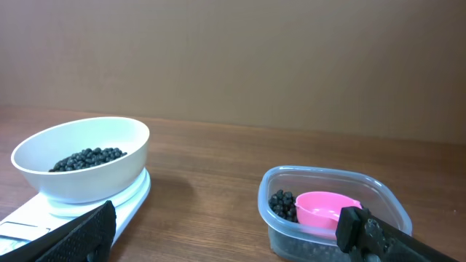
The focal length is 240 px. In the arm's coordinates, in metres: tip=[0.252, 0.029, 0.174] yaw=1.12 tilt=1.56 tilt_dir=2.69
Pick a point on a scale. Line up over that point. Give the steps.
Scale: pixel (44, 214)
Going straight down, the gripper lands: below the picture
Gap right in the picture ≈ -0.240 m
Gap up in the picture ≈ 0.158 m
Picture right, in the arm's axes = (cos(yaw), sin(yaw)) = (cos(1.12), sin(1.12)) = (0.436, 0.900)
Picture up, in the arm's axes = (-sin(yaw), cos(yaw)) = (-0.900, 0.436)
Move = gap right × picture right + gap up × picture up = -0.240 × (0.436, 0.900) + 0.158 × (-0.900, 0.436) = (-0.247, -0.147) m
Target = tip + move = (0.252, 0.029) + (-0.247, -0.147) = (0.005, -0.118) m
Length of the move = √((-0.247)² + (-0.147)²) = 0.287 m
Lined up before the move (within 0.02 m)? 0.287 ≥ 0.02, so no
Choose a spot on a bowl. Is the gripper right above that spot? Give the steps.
Bowl: pixel (81, 185)
Going straight down, the gripper lands: below the picture
Gap right in the picture ≈ -0.172 m
Gap up in the picture ≈ 0.149 m
Picture right, in the arm's axes = (cos(yaw), sin(yaw)) = (cos(1.12), sin(1.12)) = (0.436, 0.900)
Picture up, in the arm's axes = (-sin(yaw), cos(yaw)) = (-0.900, 0.436)
Move = gap right × picture right + gap up × picture up = -0.172 × (0.436, 0.900) + 0.149 × (-0.900, 0.436) = (-0.209, -0.090) m
Target = tip + move = (0.252, 0.029) + (-0.209, -0.090) = (0.043, -0.061) m
Length of the move = √((-0.209)² + (-0.090)²) = 0.228 m
Lined up (within 0.02 m)? 0.228 ≥ 0.02, so no
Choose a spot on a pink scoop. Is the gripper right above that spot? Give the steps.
Pink scoop: pixel (319, 204)
Going straight down, the gripper lands: below the picture
Gap right in the picture ≈ 0.117 m
Gap up in the picture ≈ 0.164 m
Picture right, in the arm's axes = (cos(yaw), sin(yaw)) = (cos(1.12), sin(1.12)) = (0.436, 0.900)
Picture up, in the arm's axes = (-sin(yaw), cos(yaw)) = (-0.900, 0.436)
Move = gap right × picture right + gap up × picture up = 0.117 × (0.436, 0.900) + 0.164 × (-0.900, 0.436) = (-0.097, 0.177) m
Target = tip + move = (0.252, 0.029) + (-0.097, 0.177) = (0.155, 0.206) m
Length of the move = √((-0.097)² + 0.177²) = 0.202 m
Lined up (within 0.02 m)? 0.202 ≥ 0.02, so no
